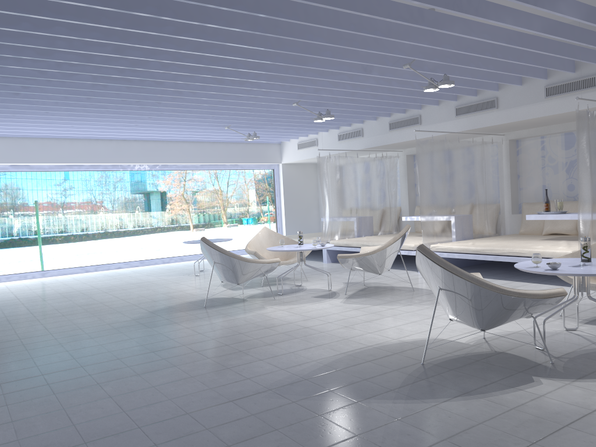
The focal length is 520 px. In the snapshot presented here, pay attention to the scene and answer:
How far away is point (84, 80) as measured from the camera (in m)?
5.41

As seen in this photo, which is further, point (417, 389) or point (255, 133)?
point (255, 133)

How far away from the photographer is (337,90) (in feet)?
22.5

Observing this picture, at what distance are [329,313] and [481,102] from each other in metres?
4.23

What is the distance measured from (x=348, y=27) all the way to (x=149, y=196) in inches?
338

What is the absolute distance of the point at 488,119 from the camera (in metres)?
7.28

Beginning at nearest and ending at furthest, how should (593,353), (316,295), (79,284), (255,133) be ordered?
(593,353), (316,295), (79,284), (255,133)

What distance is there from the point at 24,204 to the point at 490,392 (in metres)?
10.2

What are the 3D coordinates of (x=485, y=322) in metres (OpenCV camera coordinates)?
(1.14, 0.60, 3.12)

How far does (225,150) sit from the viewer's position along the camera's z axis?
10995 mm

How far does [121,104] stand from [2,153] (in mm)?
3379

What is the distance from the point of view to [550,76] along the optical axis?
651 centimetres

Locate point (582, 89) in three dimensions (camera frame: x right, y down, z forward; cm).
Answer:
(341, -160, 617)

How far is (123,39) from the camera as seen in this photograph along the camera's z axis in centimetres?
426

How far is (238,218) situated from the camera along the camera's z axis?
1317cm

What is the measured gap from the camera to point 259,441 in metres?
2.31

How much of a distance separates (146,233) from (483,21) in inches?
334

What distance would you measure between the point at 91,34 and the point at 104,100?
2547mm

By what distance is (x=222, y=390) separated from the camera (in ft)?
9.80

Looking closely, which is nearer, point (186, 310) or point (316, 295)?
point (186, 310)

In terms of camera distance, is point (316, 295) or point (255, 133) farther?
point (255, 133)

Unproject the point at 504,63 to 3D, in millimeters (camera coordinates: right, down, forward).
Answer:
(2420, -1876, 6038)

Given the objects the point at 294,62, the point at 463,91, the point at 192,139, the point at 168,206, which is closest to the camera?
the point at 294,62
